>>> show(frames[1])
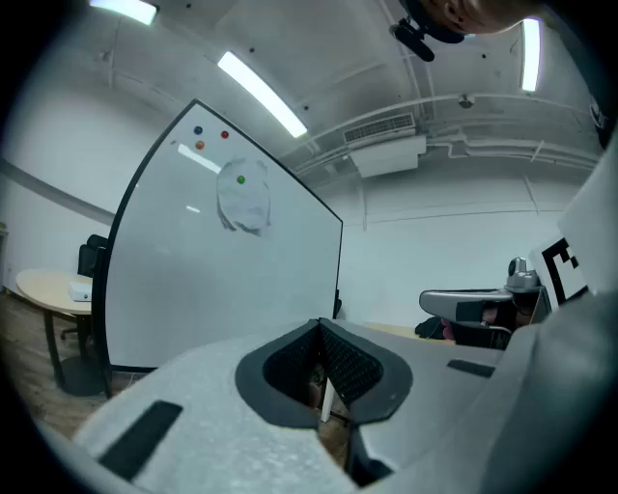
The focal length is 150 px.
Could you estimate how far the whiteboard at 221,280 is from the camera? 45.3 centimetres.
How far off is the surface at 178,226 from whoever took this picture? 34.4 centimetres.
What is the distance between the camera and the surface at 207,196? 41.3 centimetres.
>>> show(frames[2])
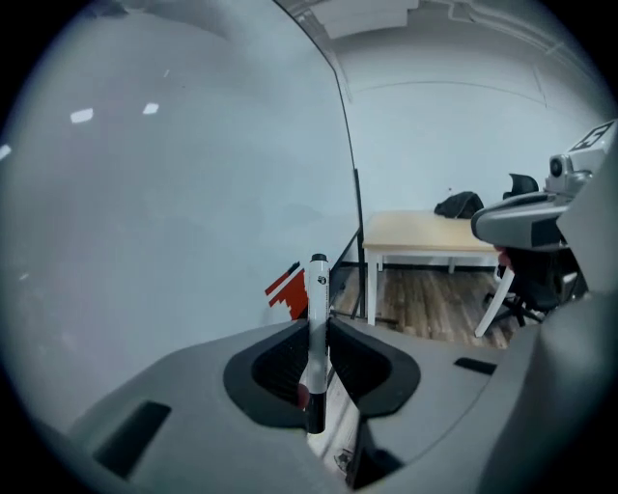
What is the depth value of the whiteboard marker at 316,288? 11.9 centimetres.
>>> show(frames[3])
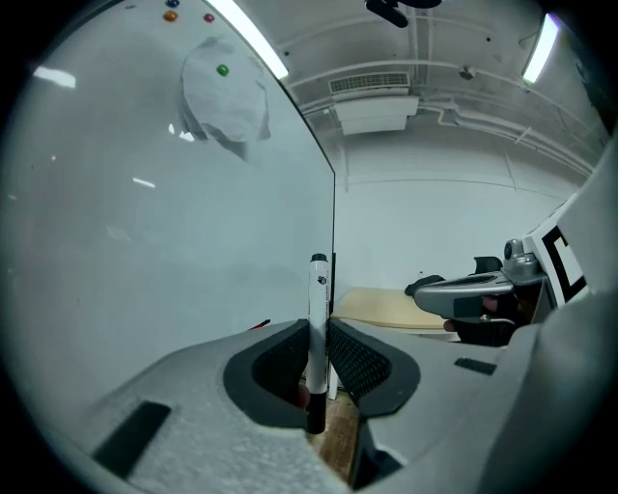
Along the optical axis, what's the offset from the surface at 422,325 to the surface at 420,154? 89.7 centimetres.
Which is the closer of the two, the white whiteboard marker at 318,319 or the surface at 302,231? The white whiteboard marker at 318,319.
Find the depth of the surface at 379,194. 175.2 centimetres.
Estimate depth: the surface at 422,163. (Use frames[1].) 182.3 centimetres.
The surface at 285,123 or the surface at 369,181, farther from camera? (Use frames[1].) The surface at 369,181.
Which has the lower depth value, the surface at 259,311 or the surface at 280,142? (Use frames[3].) The surface at 259,311.
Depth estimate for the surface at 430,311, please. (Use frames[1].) 13.9 centimetres.
